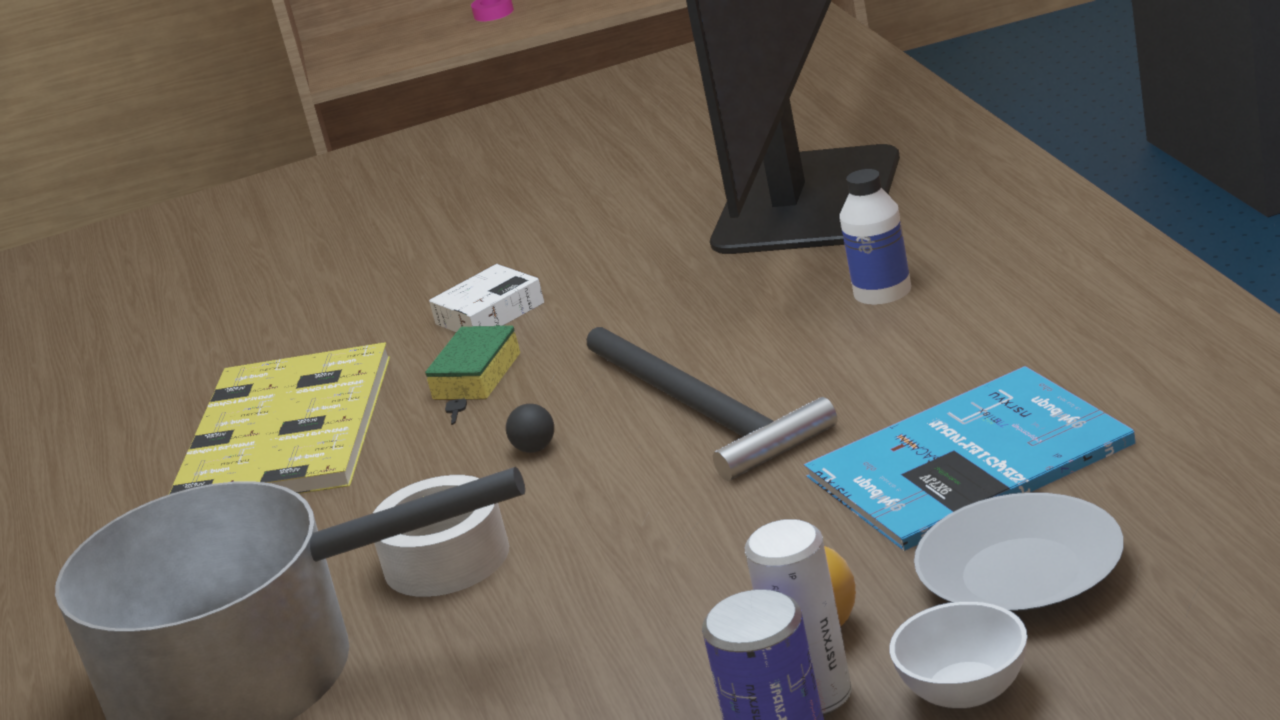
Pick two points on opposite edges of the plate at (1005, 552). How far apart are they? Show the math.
True span ≈ 15.0 cm
Opposite edges: (916, 552), (1121, 552)
Span in pixels = 1121 - 916 = 205 px
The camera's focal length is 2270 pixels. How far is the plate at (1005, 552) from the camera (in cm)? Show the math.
Depth = focal length × true span / span in pixels = 2270 × 15.0 / 205 = 166.1 cm
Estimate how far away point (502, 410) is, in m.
2.06
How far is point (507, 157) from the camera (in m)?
2.61
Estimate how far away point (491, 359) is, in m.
2.10
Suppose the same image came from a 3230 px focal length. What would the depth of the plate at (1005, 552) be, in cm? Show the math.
Depth = focal length × true span / span in pixels = 3230 × 15.0 / 205 = 236.3 cm
